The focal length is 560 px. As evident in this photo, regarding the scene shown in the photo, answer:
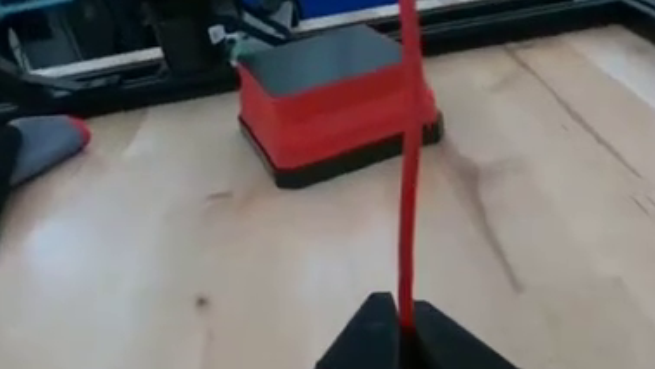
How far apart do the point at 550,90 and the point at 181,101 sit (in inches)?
11.69

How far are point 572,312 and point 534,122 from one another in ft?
0.55

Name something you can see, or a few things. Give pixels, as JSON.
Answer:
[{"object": "thin red cord", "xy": [409, 181]}]

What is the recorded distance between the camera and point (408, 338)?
0.289 feet

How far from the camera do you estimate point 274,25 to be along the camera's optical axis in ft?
1.67

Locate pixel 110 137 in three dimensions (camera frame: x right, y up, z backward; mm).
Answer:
(-169, 36, -448)

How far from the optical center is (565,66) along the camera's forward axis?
0.42m

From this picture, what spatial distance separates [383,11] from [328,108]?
1.068ft

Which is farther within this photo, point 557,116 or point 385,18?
point 385,18

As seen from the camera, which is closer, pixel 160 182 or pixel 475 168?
pixel 475 168

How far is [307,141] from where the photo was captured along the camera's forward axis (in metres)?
0.33

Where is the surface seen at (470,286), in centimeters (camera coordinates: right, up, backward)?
(6.1, -4.4, -23.6)

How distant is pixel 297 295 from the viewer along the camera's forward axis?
25.0cm

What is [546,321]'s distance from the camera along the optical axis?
0.21m

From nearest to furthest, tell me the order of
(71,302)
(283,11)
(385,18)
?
(71,302) → (385,18) → (283,11)

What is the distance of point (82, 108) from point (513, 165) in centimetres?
36.1

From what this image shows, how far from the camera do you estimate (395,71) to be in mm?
330

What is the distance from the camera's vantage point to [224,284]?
0.872 feet
